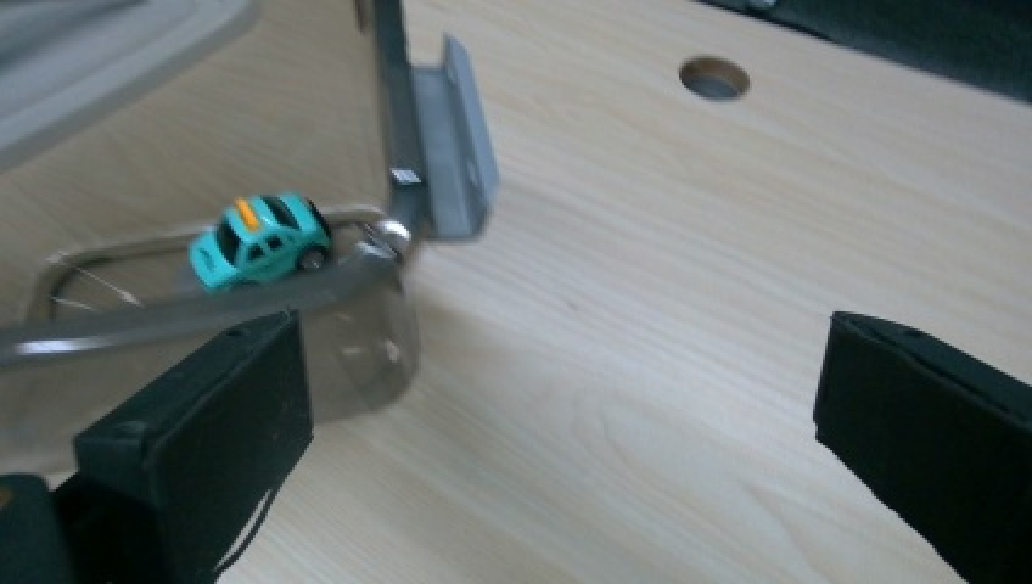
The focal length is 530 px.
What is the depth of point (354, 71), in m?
0.372
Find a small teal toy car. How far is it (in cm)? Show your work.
Position in the image: (261, 242)
Opposite edges: (189, 248), (326, 229)
Size in pixels = √((326 − 189)² + (248 − 229)²) = 138 px
Real size ≈ 6.7 cm
Depth = focal length × real size ÷ size in pixels = 530 × 6.7 ÷ 138 = 25.7 cm
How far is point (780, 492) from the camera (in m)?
0.229
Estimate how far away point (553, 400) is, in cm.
25.0
